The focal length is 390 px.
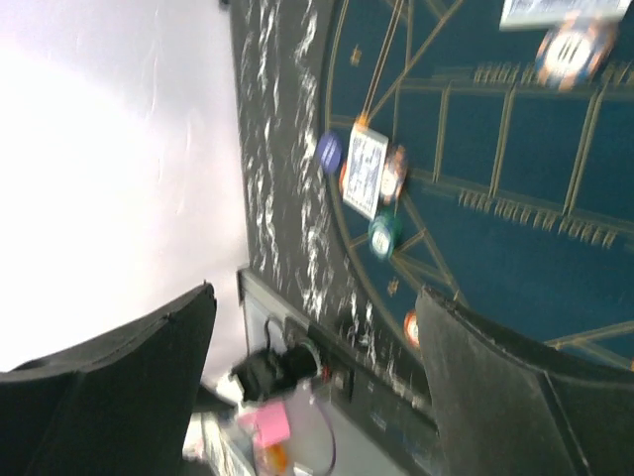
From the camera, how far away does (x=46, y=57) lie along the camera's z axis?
1.930 feet

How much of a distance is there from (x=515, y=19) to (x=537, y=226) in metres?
0.161

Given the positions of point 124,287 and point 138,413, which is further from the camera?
point 124,287

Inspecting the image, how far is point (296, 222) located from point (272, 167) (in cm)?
10.6

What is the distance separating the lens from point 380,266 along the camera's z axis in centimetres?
49.2

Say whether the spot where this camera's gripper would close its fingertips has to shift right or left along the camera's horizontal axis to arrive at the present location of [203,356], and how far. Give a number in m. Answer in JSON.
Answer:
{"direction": "left", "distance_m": 0.038}

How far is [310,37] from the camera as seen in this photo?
0.503 metres

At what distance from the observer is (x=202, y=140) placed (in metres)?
0.765

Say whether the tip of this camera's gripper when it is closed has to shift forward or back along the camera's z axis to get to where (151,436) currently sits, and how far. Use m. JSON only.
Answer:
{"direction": "back", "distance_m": 0.057}

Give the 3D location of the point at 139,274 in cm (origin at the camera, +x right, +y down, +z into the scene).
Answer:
(-36.0, 6.5, 78.1)

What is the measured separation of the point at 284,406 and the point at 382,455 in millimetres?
345

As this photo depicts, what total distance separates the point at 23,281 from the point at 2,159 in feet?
0.688

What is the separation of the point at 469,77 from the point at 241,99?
47.3 centimetres

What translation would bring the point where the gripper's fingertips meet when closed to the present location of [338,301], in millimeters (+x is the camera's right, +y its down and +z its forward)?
(34, 73, 451)

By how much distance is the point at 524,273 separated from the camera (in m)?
0.338

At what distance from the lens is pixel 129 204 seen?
726 mm

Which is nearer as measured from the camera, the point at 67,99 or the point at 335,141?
the point at 335,141

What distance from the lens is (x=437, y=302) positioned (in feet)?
0.398

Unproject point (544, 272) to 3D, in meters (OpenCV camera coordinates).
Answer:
(0.190, 0.025, 0.323)

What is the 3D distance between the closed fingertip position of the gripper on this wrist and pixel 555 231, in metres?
0.250

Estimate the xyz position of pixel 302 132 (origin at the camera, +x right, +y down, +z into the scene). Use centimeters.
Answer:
(-2.2, -16.0, 56.8)

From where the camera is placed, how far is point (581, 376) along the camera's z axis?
2.54 inches

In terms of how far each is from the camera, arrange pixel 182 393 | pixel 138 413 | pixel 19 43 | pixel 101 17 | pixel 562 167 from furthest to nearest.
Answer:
1. pixel 101 17
2. pixel 19 43
3. pixel 562 167
4. pixel 182 393
5. pixel 138 413

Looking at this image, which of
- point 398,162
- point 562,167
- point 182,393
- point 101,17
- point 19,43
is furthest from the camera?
point 101,17

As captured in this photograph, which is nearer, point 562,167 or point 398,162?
point 562,167

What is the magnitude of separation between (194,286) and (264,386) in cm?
34.4

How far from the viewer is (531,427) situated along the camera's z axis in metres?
0.068
